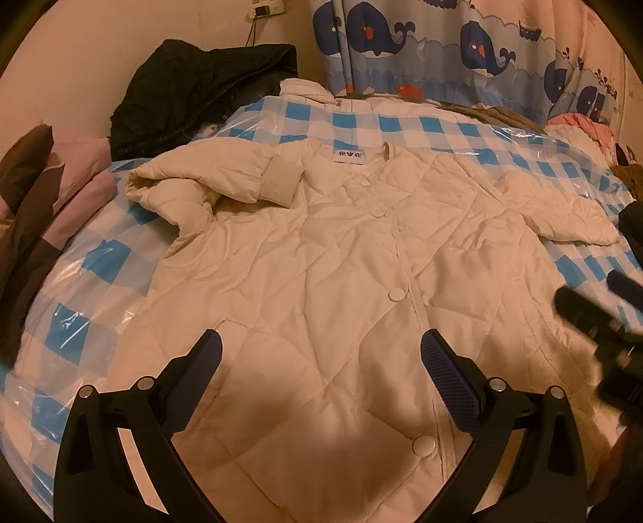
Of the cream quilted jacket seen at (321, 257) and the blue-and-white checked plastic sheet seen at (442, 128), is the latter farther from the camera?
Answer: yes
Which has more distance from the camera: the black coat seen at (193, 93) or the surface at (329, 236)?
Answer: the black coat seen at (193, 93)
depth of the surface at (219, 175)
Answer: approximately 296 mm
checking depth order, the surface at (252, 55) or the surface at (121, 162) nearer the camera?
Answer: the surface at (121, 162)
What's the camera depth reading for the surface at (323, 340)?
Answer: approximately 195 mm
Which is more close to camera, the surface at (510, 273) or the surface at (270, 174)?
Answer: the surface at (510, 273)
